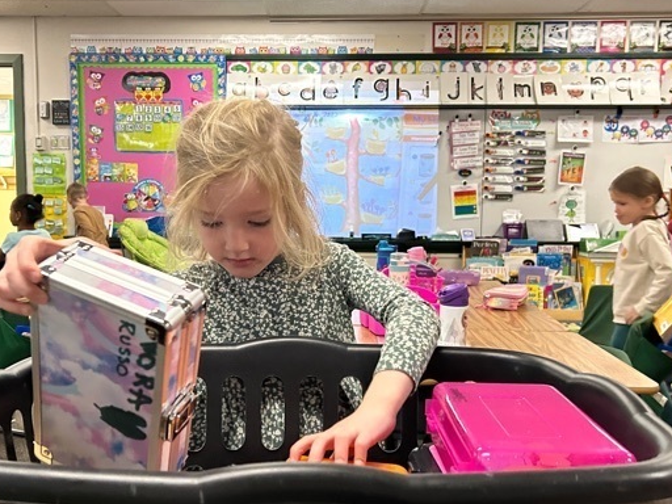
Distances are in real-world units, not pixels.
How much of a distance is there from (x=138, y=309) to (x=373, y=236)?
16.2ft

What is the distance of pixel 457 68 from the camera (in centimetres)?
527

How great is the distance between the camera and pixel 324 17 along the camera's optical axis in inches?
206

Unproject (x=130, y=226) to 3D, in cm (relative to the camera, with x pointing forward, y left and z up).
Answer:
(372, 109, 14)

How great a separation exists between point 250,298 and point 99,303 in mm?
518

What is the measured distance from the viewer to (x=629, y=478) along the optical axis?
0.40 metres

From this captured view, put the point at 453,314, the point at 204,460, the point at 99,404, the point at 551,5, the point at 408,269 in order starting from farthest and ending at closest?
1. the point at 551,5
2. the point at 408,269
3. the point at 453,314
4. the point at 204,460
5. the point at 99,404

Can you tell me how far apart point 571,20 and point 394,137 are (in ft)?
4.95

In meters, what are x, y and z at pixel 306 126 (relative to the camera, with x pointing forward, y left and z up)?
(5.23, 0.22, 0.92)

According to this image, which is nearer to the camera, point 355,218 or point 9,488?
point 9,488

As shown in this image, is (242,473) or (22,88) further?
(22,88)

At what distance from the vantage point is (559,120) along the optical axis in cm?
534

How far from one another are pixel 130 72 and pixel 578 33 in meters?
3.30

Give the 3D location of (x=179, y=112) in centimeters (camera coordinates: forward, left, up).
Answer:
(536, 119, 106)

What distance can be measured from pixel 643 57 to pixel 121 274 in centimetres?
548

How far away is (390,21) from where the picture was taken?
5292 millimetres

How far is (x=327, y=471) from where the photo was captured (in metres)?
0.37

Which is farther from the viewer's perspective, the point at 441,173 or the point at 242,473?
the point at 441,173

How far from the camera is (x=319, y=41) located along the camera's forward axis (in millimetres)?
5296

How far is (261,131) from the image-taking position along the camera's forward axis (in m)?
0.91

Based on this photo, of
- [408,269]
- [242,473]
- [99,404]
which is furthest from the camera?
[408,269]

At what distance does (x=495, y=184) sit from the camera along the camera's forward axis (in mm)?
5401

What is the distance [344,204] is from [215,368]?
15.3ft
